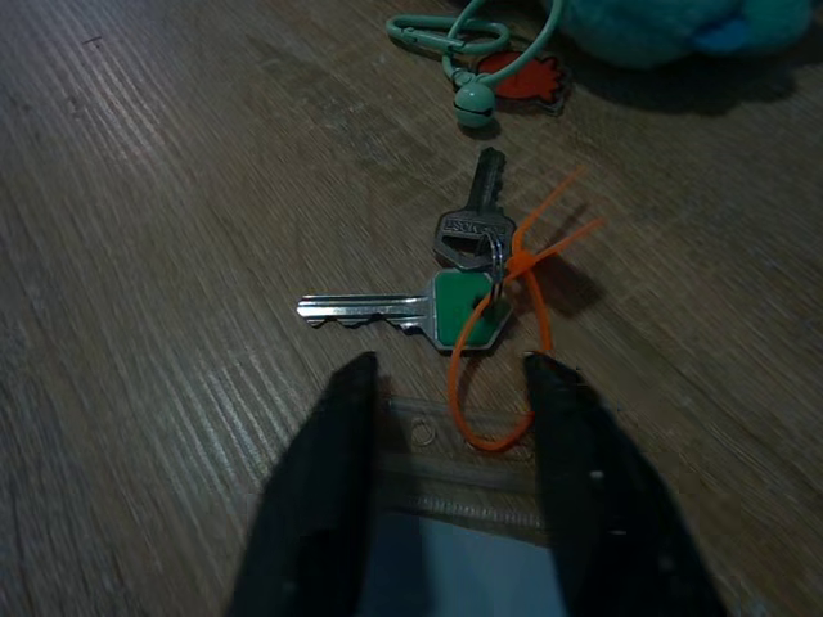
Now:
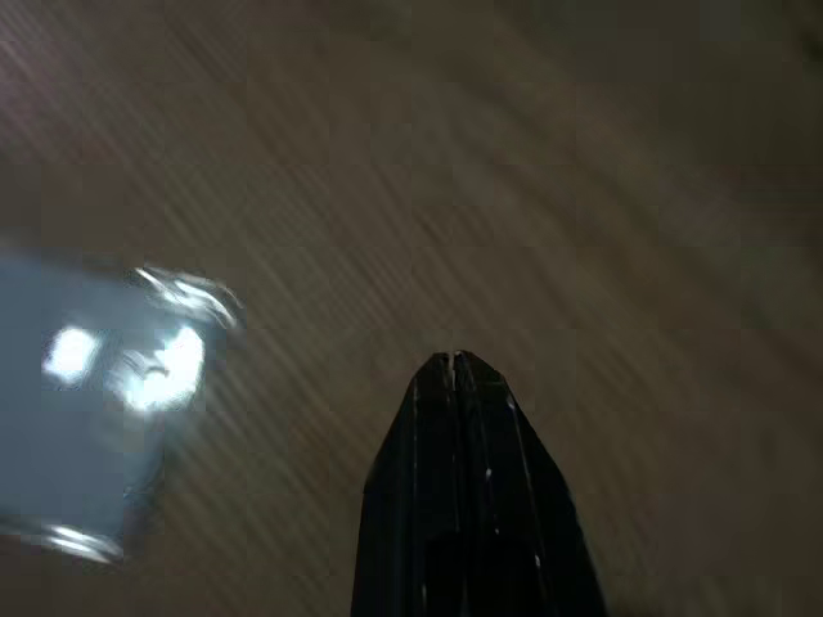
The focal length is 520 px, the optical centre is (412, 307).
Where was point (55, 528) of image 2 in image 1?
out of view
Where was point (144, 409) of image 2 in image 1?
out of view
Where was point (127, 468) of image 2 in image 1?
out of view
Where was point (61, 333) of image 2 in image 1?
out of view
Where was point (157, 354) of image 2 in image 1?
out of view
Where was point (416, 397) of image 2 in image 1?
on the gripper
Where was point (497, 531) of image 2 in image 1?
on the gripper
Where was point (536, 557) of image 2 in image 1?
on the gripper
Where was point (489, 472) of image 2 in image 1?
on the gripper
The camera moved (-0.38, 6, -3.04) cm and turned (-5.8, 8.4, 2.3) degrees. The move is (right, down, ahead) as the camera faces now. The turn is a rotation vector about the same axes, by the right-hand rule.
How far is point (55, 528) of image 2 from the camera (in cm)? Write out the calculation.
Same point in image 1: out of view, so can't triangulate
Depth by eye ≈ 10.2 cm
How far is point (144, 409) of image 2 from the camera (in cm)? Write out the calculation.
Same point in image 1: out of view, so can't triangulate
Depth by eye ≈ 11.3 cm
